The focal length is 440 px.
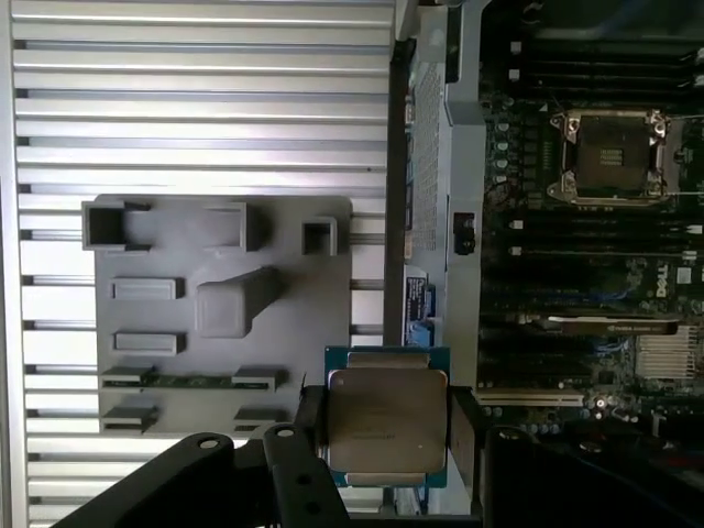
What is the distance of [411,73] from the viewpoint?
0.33 meters

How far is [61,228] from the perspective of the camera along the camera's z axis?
1.224 ft

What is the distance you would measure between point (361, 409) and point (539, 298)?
0.25m

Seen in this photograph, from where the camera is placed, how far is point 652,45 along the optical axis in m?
0.34

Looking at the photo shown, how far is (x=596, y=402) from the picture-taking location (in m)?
0.36

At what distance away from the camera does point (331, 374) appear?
15.6 cm

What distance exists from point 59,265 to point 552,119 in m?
0.43

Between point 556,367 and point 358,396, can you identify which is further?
point 556,367

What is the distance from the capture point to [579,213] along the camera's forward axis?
0.35 m

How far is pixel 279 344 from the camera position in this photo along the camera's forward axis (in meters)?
0.38

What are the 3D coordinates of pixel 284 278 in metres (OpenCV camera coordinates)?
(-0.058, 0.008, 0.370)

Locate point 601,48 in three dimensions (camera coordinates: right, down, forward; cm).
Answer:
(19.8, -17.6, 34.3)

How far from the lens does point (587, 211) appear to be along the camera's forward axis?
0.35m

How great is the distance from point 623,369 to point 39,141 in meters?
0.53

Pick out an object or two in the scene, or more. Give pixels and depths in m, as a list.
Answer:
- cpu (385, 422): 0.156 m

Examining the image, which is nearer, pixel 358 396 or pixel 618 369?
pixel 358 396

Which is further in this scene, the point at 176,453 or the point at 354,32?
the point at 354,32

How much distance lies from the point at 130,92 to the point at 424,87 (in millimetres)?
252
